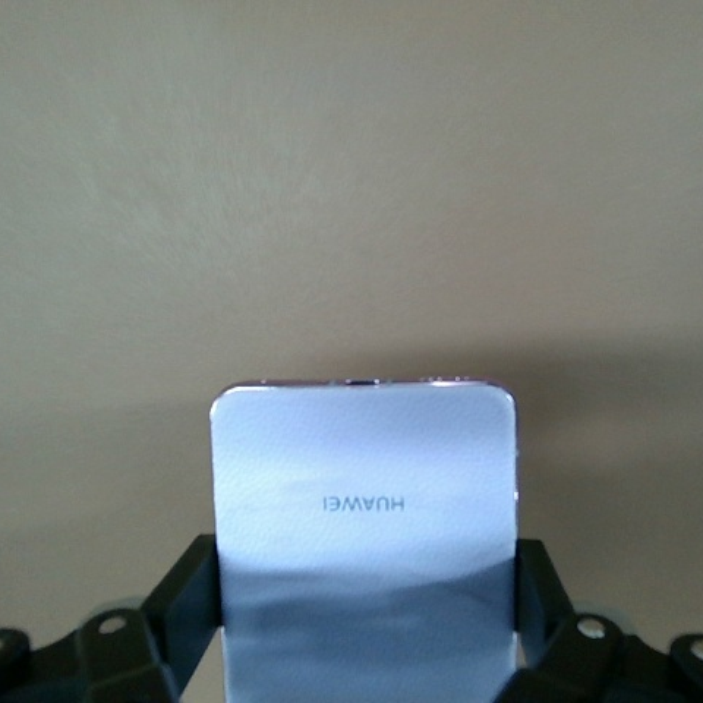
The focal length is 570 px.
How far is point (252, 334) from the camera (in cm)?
22.0
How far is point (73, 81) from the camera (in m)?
0.206
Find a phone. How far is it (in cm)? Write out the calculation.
Pixel: (365, 494)
Endpoints: (217, 541), (514, 541)
Apparent size = 514 - 217 = 297 px
True size ≈ 7.2 cm
Distance from the camera = focal length · true size / apparent size = 570 · 7.2 / 297 = 13.8 cm
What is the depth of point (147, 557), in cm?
22.8
